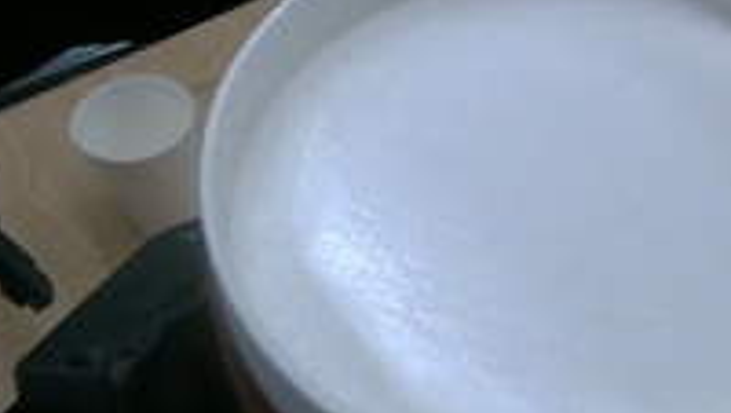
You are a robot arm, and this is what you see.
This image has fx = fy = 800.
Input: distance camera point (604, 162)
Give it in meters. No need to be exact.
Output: 0.08
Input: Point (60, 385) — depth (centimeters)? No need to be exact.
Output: 7
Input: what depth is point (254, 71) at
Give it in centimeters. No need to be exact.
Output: 8
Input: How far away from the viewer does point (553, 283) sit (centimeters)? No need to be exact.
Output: 7
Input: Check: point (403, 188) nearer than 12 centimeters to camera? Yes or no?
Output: Yes.
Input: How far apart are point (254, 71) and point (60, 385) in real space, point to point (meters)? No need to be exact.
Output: 0.03
